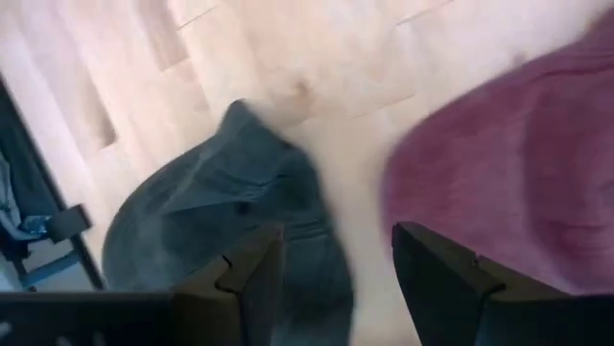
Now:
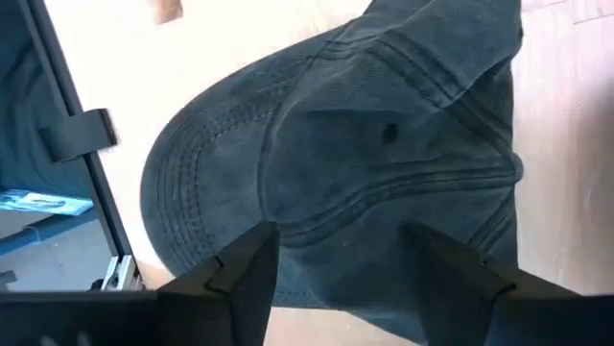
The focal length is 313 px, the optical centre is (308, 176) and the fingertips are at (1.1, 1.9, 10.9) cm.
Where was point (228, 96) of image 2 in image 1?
[147, 193]
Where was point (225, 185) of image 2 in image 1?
[147, 255]
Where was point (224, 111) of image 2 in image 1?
[144, 204]
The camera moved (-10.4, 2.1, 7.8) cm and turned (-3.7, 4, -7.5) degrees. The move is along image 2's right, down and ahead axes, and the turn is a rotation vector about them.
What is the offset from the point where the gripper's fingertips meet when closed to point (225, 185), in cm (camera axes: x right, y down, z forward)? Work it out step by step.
In image 1: (147, 255)
Lens distortion: small
Corrected for the turn = (147, 255) rotated by (3.7, -4, 7.5) degrees = (113, 213)
Shift in x = 113 − 225 = -112 px
Pixels from centre = 113 − 308 = -195 px
Depth = (focal length × move right − pixels from centre × move ahead) ÷ shift = (313 × (-10.4) − (-195) × 7.8) ÷ (-112) = (-3255.2 − (-1521)) ÷ (-112) = -1734.2 ÷ (-112) = 15.5 cm
Right of the camera = (x − centre x) × depth ÷ focal length = (225 − 308) × 15.5 ÷ 313 = -4.1 cm
Down from the camera = (y − centre y) × depth ÷ focal length = (185 − 176) × 15.5 ÷ 313 = 0.4 cm
Offset = (right, down, depth) − fingertips = (-4.1, 0.4, 15.5) − (1.1, 1.9, 10.9) = (-5.2, -1.5, 4.6) cm
Between the fingers? no
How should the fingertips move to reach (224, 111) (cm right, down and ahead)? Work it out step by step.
In image 1: (144, 204)
Lens distortion: small
Corrected for the turn = (144, 204) rotated by (3.7, -4, 7.5) degrees = (114, 161)
Shift in x = 114 − 224 = -110 px
Pixels from centre = 114 − 308 = -194 px
Depth = (focal length × move right − pixels from centre × move ahead) ÷ shift = (313 × (-10.4) − (-194) × 7.8) ÷ (-110) = (-3255.2 − (-1513.2)) ÷ (-110) = -1742 ÷ (-110) = 15.8 cm
Right of the camera = (x − centre x) × depth ÷ focal length = (224 − 308) × 15.8 ÷ 313 = -4.2 cm
Down from the camera = (y − centre y) × depth ÷ focal length = (111 − 176) × 15.8 ÷ 313 = -3.3 cm
Offset = (right, down, depth) − fingertips = (-4.2, -3.3, 15.8) − (1.1, 1.9, 10.9) = (-5.3, -5.2, 4.9) cm
Between the fingers? no
